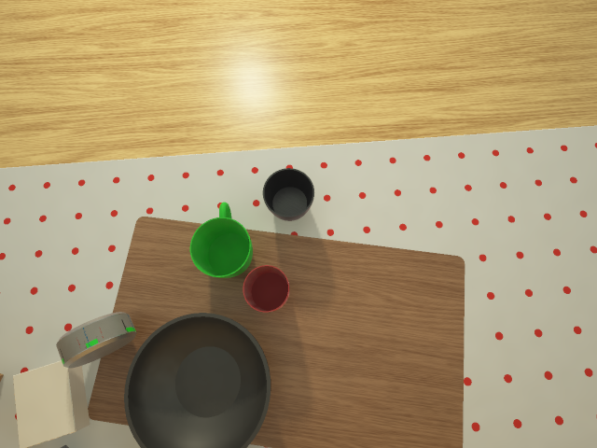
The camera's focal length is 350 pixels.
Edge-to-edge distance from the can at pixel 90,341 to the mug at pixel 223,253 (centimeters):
11
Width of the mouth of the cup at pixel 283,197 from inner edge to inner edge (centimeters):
7
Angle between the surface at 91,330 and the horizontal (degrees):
23
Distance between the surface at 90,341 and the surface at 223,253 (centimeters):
19
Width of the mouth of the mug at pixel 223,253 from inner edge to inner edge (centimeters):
8
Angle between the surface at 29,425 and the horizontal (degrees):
0
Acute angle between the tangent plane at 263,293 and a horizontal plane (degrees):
0
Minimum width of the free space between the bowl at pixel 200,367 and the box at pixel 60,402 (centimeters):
8
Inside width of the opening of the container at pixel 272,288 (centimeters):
6
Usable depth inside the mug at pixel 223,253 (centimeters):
6
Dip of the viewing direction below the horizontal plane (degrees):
75
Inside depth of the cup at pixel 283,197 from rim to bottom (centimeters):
5
